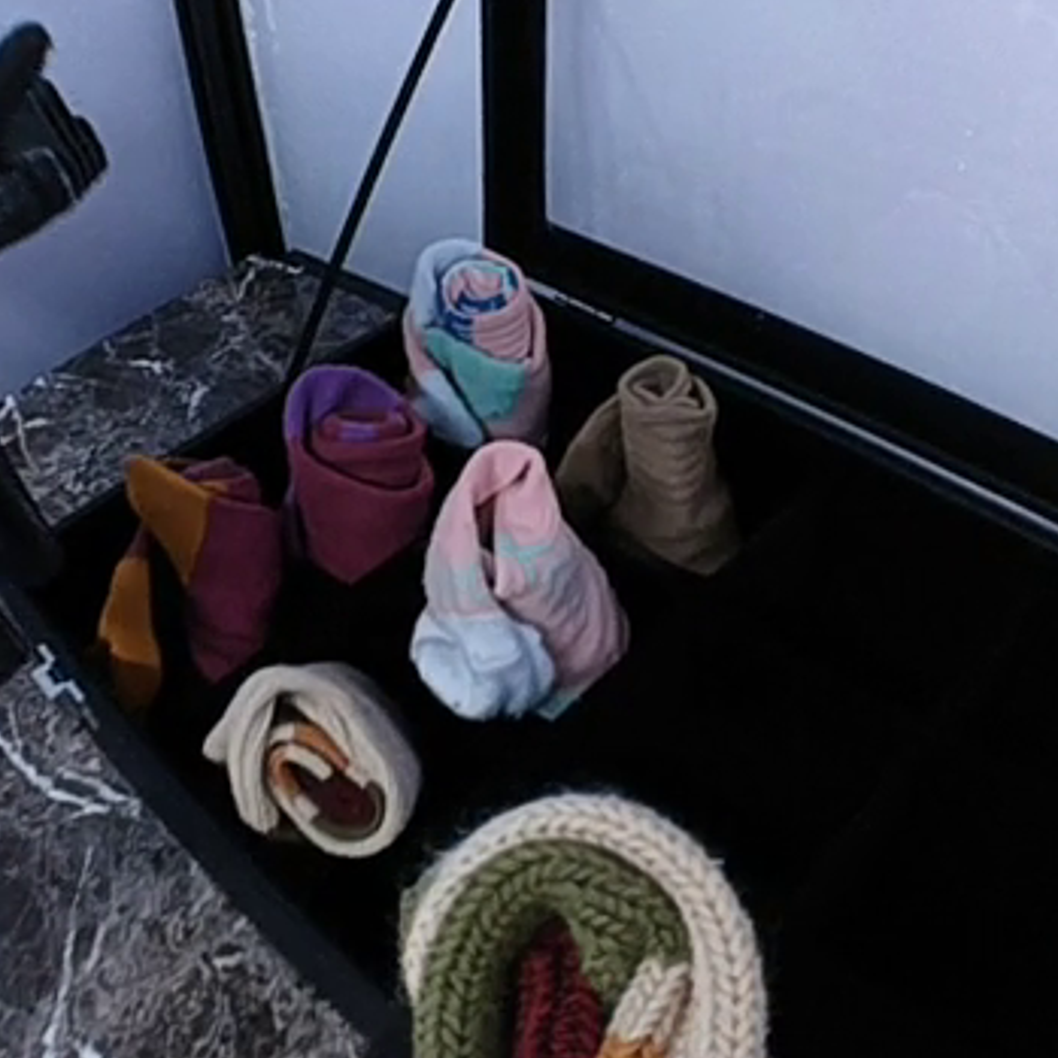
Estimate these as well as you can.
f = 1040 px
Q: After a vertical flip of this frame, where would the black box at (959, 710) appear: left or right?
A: right
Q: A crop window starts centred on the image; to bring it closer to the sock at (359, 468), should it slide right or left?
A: left
